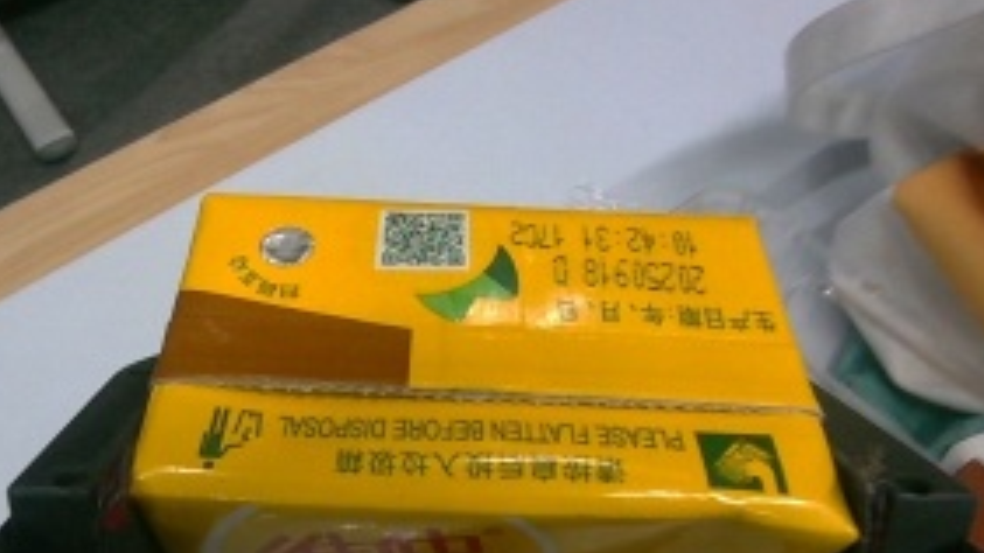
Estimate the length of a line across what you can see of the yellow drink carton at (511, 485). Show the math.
True size ≈ 6.7 cm
Opposite edges: (132, 468), (845, 501)
Apparent size = √((845 − 132)² + (501 − 468)²) = 714 px
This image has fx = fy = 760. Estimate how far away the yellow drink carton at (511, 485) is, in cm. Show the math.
Distance from the camera = focal length × true size ÷ apparent size = 760 × 6.7 ÷ 714 = 7.1 cm
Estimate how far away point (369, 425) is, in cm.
7.4
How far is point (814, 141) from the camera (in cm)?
34.5
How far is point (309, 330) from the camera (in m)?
0.080
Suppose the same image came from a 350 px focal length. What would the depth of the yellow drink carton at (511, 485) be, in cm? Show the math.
Distance from the camera = focal length × true size ÷ apparent size = 350 × 6.7 ÷ 714 = 3.3 cm
